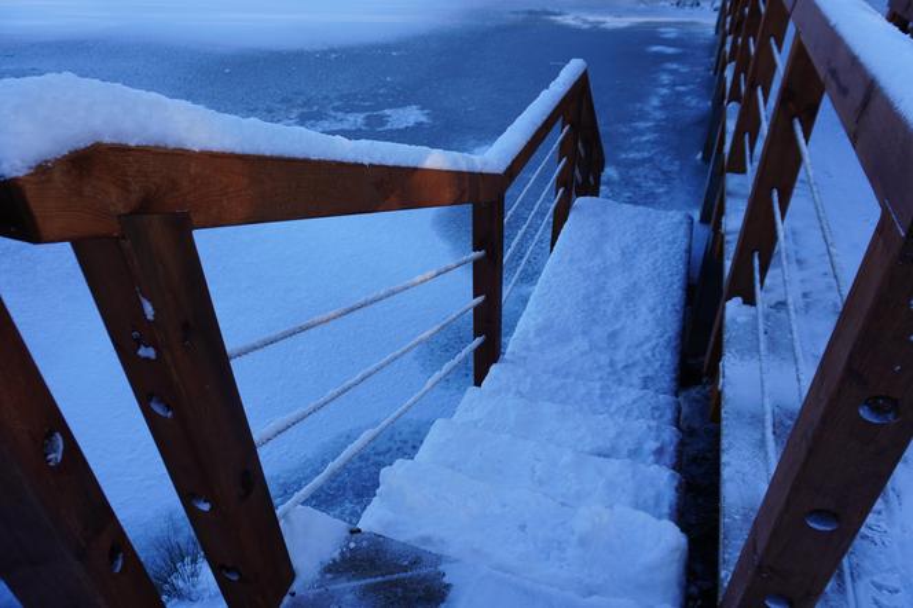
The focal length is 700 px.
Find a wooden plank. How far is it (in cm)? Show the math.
Pixel: (189, 398)
Edges: (125, 216), (266, 604)
Size in the image = sqrt((266 - 125)^2 + (604 - 216)^2) = 413 px
True size ≈ 80.4 cm
Depth = focal length * true size / size in the image = 700 * 80.4 / 413 = 136.3 cm
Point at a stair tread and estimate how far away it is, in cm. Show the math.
Pixel: (530, 533)
Edges: (376, 497), (681, 571)
Size in the image = sqrt((681 - 376)^2 + (571 - 497)^2) = 314 px
True size ≈ 92.3 cm
Depth = focal length * true size / size in the image = 700 * 92.3 / 314 = 205.8 cm
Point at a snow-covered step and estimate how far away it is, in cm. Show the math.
Pixel: (550, 471)
Edges: (424, 443), (677, 498)
Size in the image = sqrt((677 - 424)^2 + (498 - 443)^2) = 259 px
True size ≈ 90.6 cm
Depth = focal length * true size / size in the image = 700 * 90.6 / 259 = 244.9 cm
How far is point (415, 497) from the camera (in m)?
2.209
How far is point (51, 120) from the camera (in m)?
1.062
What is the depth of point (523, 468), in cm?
247.7
